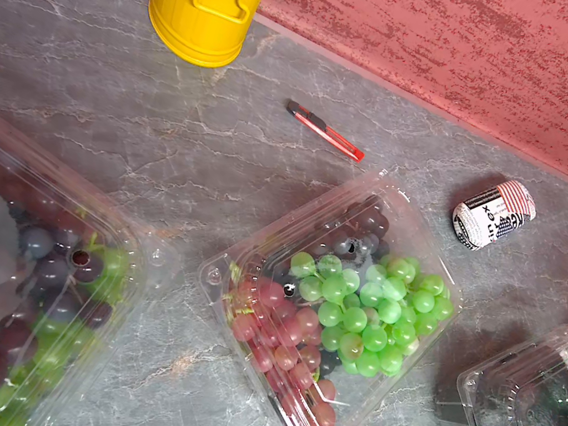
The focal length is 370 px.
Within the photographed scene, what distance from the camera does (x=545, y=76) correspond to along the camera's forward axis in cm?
49.1

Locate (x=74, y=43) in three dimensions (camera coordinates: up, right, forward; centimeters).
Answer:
(13.1, -17.4, 33.9)

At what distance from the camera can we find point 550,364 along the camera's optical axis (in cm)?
37.0

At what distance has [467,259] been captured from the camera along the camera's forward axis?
1.522 feet

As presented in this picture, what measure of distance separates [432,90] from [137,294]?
0.465 meters

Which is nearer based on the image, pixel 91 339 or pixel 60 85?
pixel 91 339

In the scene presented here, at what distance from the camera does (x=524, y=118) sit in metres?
0.564

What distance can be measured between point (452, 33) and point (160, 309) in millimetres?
435

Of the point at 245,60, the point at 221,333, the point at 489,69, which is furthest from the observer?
the point at 489,69

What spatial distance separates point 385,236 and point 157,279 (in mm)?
195

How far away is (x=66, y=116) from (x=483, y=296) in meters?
0.480

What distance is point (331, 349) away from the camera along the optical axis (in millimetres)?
283

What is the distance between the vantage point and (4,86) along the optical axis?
0.304 metres

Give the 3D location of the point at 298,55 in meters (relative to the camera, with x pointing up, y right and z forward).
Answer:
(0.167, 0.019, 0.448)

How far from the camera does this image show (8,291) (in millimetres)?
201

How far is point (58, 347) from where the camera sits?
219 mm

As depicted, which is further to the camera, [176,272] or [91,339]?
[176,272]

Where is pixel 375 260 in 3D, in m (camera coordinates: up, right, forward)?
(-0.040, 0.080, 0.315)

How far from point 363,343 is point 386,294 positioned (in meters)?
0.043

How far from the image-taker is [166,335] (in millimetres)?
290

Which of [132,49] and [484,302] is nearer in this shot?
[132,49]

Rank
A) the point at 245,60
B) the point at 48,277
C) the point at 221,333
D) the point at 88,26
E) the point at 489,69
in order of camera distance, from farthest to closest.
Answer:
the point at 489,69
the point at 245,60
the point at 88,26
the point at 221,333
the point at 48,277

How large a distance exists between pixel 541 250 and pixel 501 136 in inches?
7.08
